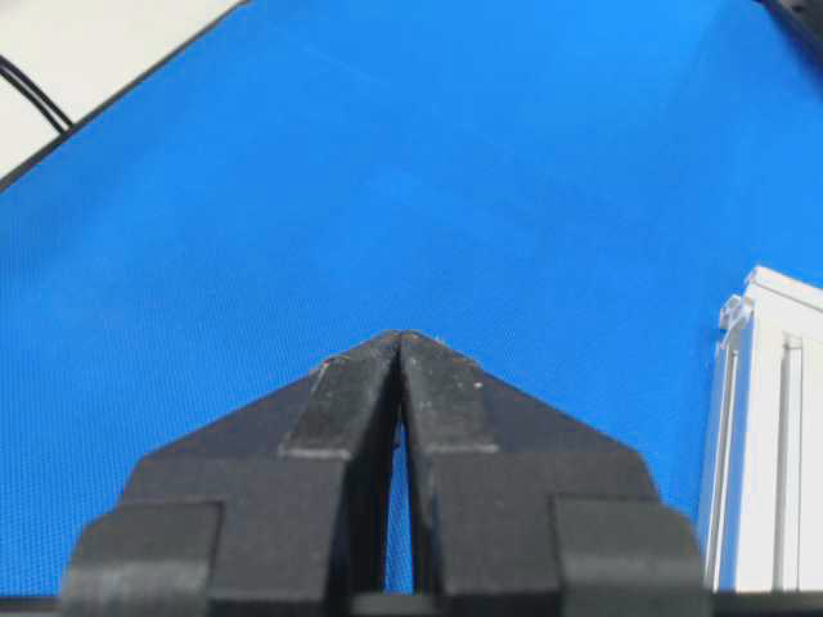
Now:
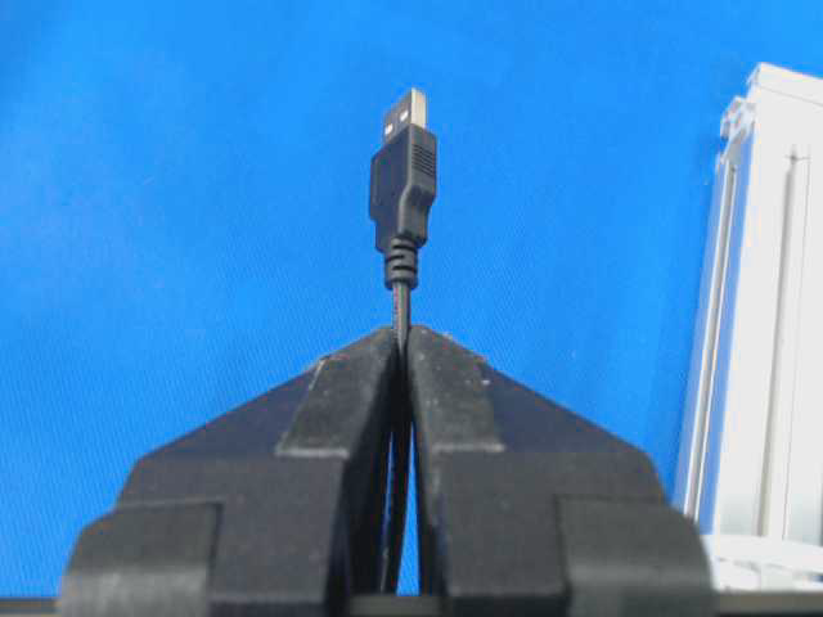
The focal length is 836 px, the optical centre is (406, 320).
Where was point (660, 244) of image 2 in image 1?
[666, 411]
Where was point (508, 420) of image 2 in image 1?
on the gripper
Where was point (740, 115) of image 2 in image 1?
[738, 308]
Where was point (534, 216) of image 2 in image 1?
[551, 370]
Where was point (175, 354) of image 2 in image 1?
hidden
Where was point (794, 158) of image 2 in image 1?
[788, 348]
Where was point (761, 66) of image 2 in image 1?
[758, 268]
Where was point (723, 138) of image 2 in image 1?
[722, 329]
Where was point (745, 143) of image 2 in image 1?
[745, 328]
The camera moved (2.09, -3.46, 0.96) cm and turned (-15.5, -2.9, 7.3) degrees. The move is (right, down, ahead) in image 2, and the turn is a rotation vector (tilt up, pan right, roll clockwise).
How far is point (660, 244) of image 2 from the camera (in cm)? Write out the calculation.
In image 1: (666, 411)
Lens distortion: small
With the camera's turn undone = (666, 411) rotated by (15.5, 2.9, -7.3) degrees = (712, 146)
Parallax in y = 146 - 244 = -98 px
Pixels from centre = 146 - 320 = -174 px
Depth = (focal length * move down - pixels from centre * move ahead) / parallax = (836 * (-3.46) - (-174) * 0.96) / (-98) = (-2892.56 - (-167.04)) / (-98) = -2725.52 / (-98) = 27.8 cm
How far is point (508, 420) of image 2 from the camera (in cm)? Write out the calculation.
In image 1: it moves with the camera, so can't triangulate
Estimated depth: about 10.2 cm
